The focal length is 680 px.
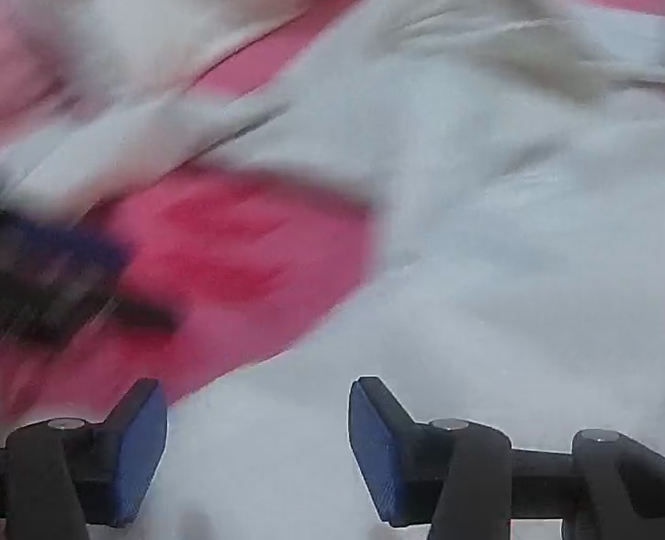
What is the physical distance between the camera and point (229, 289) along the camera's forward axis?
0.315 metres

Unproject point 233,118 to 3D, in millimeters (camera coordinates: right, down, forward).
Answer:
(-54, -84, 369)

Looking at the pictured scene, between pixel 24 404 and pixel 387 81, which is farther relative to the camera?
pixel 387 81

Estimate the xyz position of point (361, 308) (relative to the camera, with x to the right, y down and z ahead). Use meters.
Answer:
(0.012, 0.016, 0.280)

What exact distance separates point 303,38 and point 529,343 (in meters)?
0.318

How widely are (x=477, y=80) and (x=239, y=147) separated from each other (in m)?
0.136

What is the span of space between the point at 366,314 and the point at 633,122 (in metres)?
0.163

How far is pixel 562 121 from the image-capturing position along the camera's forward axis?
0.315 m

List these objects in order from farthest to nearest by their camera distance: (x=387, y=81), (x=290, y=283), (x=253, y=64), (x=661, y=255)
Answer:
(x=253, y=64) → (x=387, y=81) → (x=290, y=283) → (x=661, y=255)

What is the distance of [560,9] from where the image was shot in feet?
1.310

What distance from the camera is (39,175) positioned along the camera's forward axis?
0.385 meters

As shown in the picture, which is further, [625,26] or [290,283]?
[625,26]

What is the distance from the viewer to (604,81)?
33.0 cm

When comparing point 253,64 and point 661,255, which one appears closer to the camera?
point 661,255

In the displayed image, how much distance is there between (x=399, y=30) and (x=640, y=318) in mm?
248

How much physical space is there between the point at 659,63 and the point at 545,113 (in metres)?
0.097

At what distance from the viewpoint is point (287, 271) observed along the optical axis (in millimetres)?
316

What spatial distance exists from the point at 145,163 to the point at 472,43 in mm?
198

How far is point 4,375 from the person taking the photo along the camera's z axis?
0.316 m

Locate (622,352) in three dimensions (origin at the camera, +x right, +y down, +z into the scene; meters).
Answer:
(0.105, 0.030, 0.231)

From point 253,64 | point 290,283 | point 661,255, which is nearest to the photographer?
point 661,255

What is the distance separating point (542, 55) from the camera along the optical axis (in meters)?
0.356

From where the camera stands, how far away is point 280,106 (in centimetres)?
37.2
